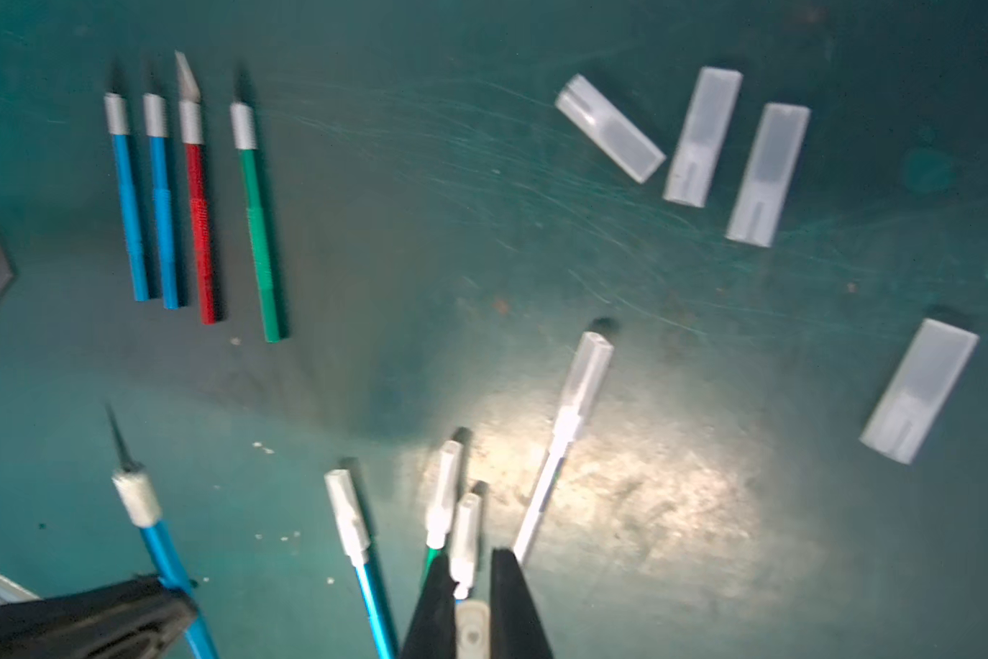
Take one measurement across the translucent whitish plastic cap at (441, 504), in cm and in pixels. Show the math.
True size ≈ 5.2 cm
Opposite edges: (432, 549), (456, 441)
Apparent size = √((456 − 432)² + (549 − 441)²) = 111 px
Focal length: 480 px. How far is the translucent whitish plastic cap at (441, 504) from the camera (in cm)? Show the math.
Distance from the camera = focal length × true size ÷ apparent size = 480 × 5.2 ÷ 111 = 22.5 cm
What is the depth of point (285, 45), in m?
0.23
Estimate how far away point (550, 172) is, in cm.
18.6
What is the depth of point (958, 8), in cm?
13.1
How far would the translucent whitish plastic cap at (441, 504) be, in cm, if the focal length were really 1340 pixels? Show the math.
Distance from the camera = focal length × true size ÷ apparent size = 1340 × 5.2 ÷ 111 = 62.8 cm
